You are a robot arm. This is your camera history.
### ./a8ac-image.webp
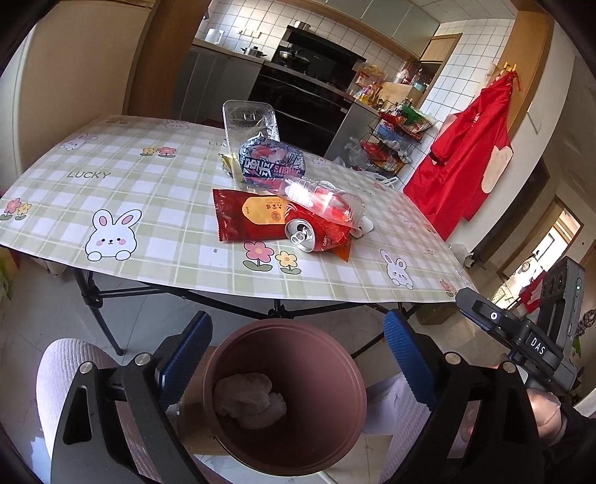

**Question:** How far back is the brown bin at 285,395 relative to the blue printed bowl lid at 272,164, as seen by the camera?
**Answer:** roughly 6.4cm

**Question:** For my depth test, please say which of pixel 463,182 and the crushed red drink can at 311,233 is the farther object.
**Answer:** pixel 463,182

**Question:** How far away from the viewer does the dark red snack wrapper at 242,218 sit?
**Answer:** roughly 30.4cm

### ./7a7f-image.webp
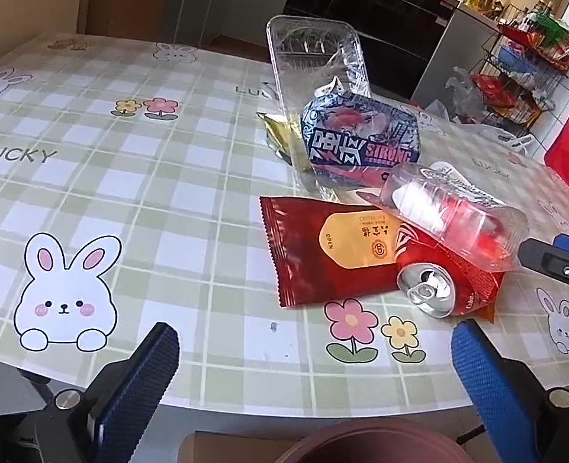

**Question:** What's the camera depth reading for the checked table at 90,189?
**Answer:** roughly 26.8cm

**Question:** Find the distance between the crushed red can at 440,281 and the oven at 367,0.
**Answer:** roughly 198.8cm

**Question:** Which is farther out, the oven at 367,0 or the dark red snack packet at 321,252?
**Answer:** the oven

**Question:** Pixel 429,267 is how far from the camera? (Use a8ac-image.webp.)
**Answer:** roughly 50.2cm

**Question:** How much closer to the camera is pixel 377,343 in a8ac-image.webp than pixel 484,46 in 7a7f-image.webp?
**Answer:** 75.0cm

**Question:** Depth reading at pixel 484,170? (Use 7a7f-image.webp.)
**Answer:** roughly 54.8cm

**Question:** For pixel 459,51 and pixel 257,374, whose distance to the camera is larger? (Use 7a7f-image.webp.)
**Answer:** pixel 459,51

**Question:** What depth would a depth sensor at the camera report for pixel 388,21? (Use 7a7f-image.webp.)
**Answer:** roughly 175.7cm

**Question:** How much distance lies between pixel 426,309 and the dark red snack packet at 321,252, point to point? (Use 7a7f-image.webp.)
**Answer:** roughly 9.6cm

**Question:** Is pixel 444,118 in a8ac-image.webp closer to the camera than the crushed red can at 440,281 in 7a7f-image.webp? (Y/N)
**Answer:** N

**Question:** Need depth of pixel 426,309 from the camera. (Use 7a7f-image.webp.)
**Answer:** roughly 26.7cm

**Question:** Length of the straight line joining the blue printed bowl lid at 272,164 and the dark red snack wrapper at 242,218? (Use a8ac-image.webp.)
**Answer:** roughly 13.9cm

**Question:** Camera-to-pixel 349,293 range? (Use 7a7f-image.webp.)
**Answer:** roughly 26.4cm

